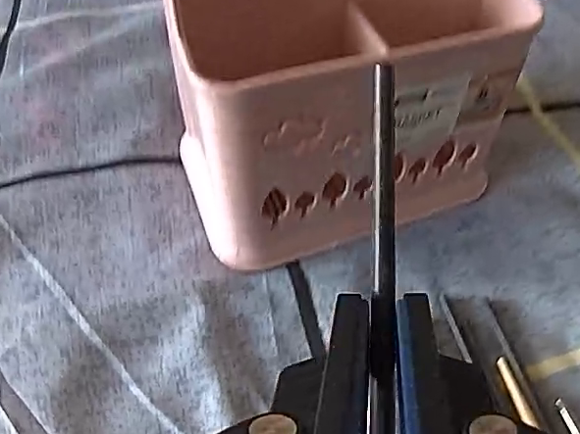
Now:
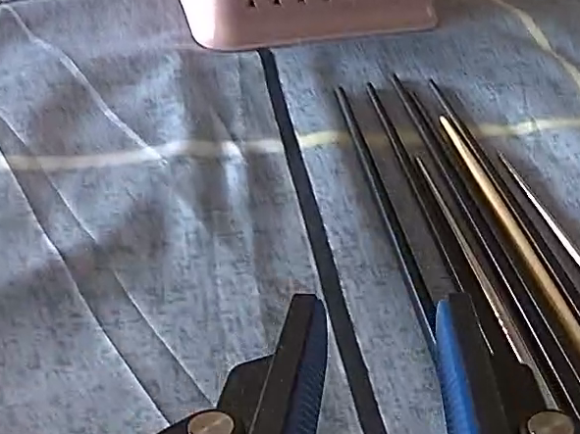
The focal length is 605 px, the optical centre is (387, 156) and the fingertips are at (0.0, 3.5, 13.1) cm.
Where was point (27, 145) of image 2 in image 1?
out of view
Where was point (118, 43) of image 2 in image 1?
[126, 268]
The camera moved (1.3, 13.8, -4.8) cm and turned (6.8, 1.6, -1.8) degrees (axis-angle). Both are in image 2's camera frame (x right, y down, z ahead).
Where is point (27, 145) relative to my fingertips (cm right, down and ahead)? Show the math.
In image 1: out of view, so can't triangulate
Estimated depth ~ 22.6 cm
Right of the camera ~ -15.4 cm
Down from the camera ~ -0.5 cm
Offset = (right, down, depth) - fingertips = (-15.4, -0.5, 22.6) - (0.0, 3.5, 13.1) = (-15.4, -4.0, 9.5) cm
Between the fingers? no
